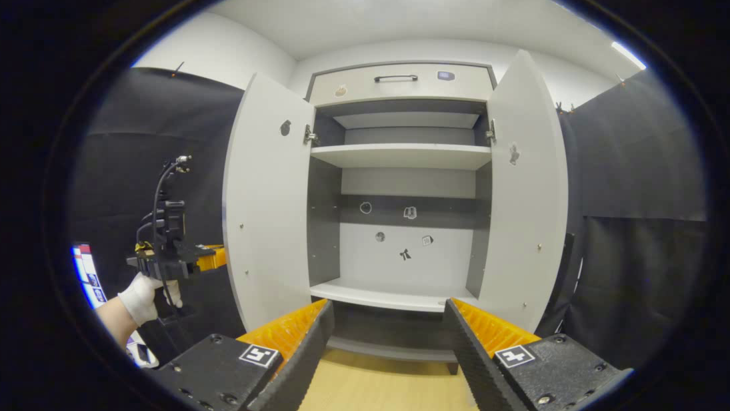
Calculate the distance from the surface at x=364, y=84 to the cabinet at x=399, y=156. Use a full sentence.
As the crow flies, the surface at x=364, y=84 to the cabinet at x=399, y=156 is 10.5 in.
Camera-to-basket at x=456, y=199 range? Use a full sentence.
I don't see any basket in this image.
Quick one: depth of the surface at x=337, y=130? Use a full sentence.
The scene depth at the surface at x=337, y=130 is 30.2 in.
